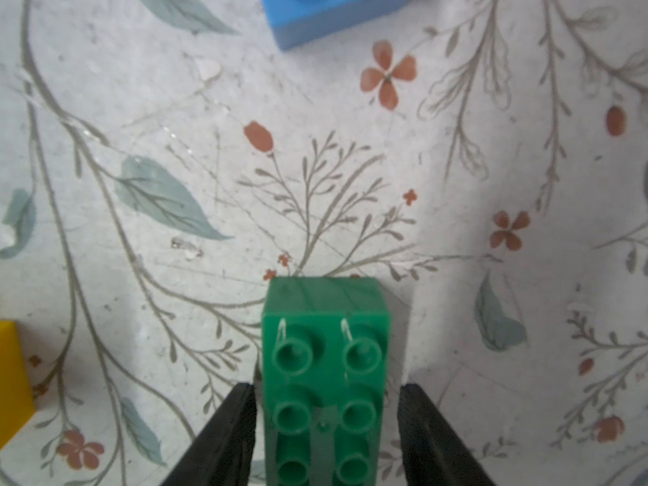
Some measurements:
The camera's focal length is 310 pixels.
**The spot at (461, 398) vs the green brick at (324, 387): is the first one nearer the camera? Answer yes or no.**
no

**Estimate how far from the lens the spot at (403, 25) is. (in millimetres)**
74 mm

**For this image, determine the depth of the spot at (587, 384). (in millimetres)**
112 mm

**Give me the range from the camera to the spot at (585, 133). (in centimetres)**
8.5 cm

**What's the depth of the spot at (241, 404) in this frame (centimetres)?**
9.0 cm

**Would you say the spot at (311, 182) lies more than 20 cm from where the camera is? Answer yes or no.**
no

